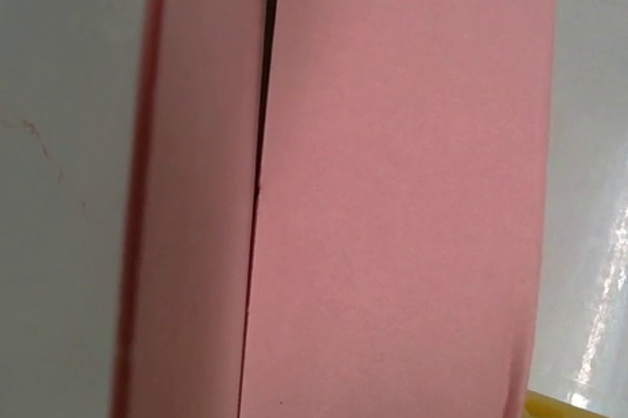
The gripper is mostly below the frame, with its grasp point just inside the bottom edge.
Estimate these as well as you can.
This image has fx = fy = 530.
<question>you need to point at the box located at <393, 233> - up or down in your camera picture?</question>
<answer>Up.</answer>
<question>how far away is the box located at <393, 233> from the camera in this shot
Report lengths in cm.</question>
<answer>6.7 centimeters.</answer>
